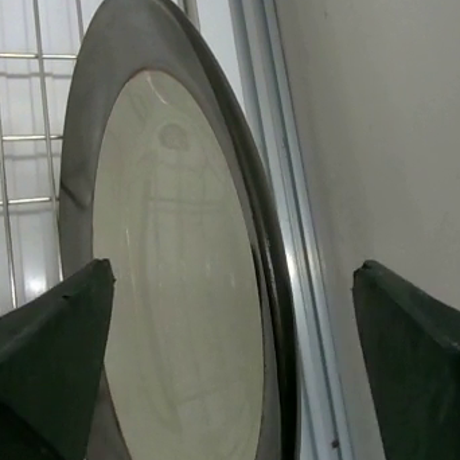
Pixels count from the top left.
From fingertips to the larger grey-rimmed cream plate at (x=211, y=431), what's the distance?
70 mm

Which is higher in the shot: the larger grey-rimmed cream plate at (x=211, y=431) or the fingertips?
the fingertips

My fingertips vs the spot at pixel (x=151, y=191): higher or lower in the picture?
lower

